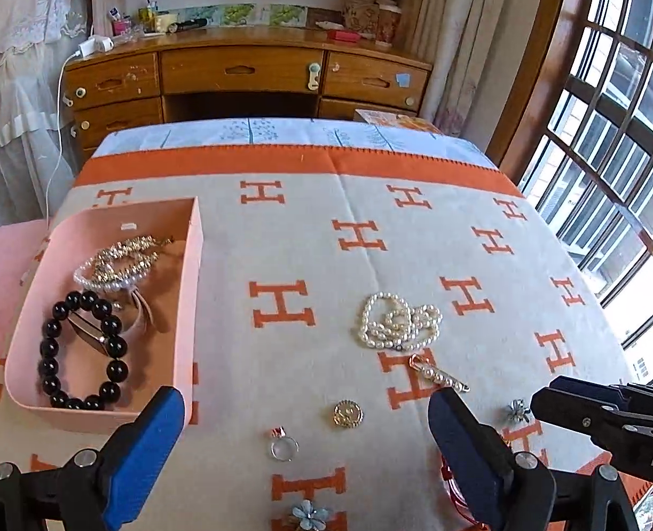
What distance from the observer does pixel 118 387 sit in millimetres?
170

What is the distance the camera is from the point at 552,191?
760 millimetres

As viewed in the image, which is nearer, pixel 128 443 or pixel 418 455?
pixel 128 443

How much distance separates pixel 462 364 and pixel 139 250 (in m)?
0.29

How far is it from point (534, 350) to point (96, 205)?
1.576ft

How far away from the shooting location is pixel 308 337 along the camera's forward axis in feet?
0.77

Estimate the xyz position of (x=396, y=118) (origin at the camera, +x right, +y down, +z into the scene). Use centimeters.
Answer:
(20.5, -42.2, 86.2)

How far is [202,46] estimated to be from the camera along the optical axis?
2.475 feet

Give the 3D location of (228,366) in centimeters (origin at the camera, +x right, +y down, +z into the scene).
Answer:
(-6.6, 6.8, 20.8)

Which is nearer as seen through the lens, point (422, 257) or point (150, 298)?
point (150, 298)

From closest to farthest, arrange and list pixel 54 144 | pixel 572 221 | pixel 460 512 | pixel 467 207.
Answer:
1. pixel 460 512
2. pixel 467 207
3. pixel 54 144
4. pixel 572 221

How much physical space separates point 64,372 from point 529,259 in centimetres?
48.5

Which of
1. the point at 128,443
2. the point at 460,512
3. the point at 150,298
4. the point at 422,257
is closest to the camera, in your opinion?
the point at 128,443

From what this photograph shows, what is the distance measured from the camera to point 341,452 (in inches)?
7.10

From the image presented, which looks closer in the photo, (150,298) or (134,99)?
(150,298)

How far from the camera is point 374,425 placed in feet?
0.64

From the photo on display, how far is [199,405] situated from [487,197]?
44.3 centimetres

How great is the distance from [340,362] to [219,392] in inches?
3.39

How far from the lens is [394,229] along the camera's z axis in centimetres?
33.6

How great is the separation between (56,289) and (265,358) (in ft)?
0.60

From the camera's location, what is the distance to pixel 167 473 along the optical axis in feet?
0.49

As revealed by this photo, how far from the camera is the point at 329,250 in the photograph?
0.30m

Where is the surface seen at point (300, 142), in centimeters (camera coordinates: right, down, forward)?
(-3.4, -17.4, 44.1)
